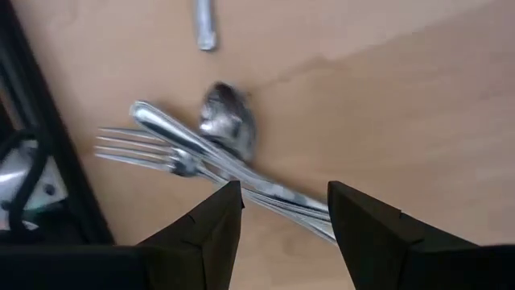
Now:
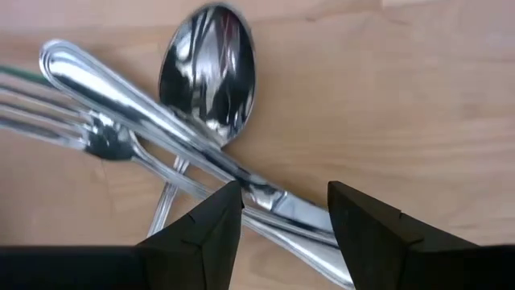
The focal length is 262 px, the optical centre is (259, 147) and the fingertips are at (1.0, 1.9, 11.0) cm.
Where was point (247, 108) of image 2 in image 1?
[249, 138]
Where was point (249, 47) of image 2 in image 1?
[241, 104]
